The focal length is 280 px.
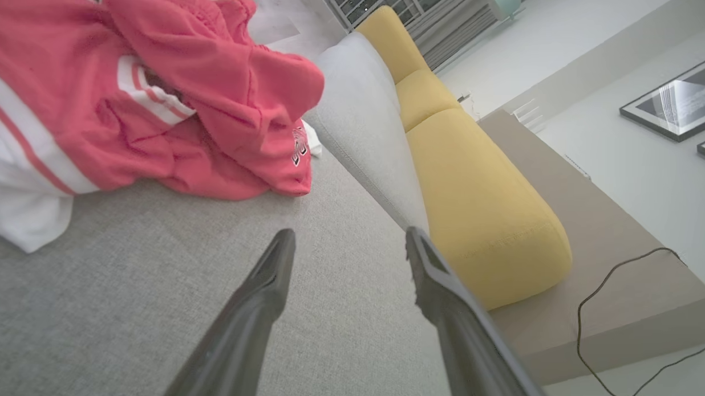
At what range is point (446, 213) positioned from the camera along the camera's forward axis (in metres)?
0.977

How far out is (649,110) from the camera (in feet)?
4.526

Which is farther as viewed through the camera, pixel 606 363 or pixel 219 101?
pixel 606 363

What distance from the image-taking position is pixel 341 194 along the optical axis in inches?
16.04

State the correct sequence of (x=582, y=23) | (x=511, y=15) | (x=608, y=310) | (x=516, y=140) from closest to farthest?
(x=608, y=310) < (x=516, y=140) < (x=582, y=23) < (x=511, y=15)

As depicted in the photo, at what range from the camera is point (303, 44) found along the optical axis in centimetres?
214.8

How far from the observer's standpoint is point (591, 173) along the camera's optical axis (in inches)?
54.31

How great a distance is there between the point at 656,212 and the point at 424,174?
917mm

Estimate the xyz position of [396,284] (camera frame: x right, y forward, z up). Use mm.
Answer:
(62, 386, -122)

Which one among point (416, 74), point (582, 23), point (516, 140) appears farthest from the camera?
point (416, 74)

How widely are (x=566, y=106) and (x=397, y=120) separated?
1303mm

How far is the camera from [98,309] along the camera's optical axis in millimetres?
132

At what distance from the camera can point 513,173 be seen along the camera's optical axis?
99.2 cm

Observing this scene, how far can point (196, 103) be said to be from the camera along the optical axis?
0.181 m

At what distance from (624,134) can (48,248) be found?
2053 mm

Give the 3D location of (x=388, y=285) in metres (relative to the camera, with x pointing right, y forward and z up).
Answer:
(0.048, 0.365, -0.117)

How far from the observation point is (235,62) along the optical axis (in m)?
0.175

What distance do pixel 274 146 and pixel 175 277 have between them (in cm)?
11.5

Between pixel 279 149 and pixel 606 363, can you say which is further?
pixel 606 363

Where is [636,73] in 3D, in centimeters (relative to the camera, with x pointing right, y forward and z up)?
(172.4, 165.4, 75.9)

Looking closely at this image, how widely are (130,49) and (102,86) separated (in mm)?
68

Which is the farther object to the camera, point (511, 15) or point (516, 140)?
point (511, 15)

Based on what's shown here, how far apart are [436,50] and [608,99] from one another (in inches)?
87.74
